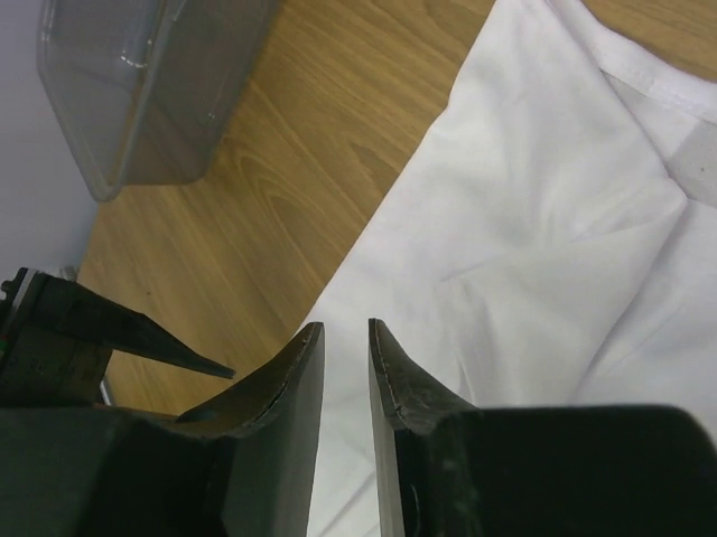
<question>Compute the depth of point (438, 238) in camera coordinates.
[A] 250 millimetres
[B] 524 millimetres</question>
<answer>A</answer>
<question>Which object has the greater depth, point (588, 197) or point (484, 185)?
[A] point (588, 197)
[B] point (484, 185)</question>
<answer>B</answer>
<question>Point (438, 238) to point (396, 309), how far?
[A] 29 millimetres
[B] 51 millimetres</question>
<answer>B</answer>
<question>From the viewpoint of this shot, is point (543, 180) under 350 millimetres away?
[A] Yes
[B] No</question>
<answer>A</answer>
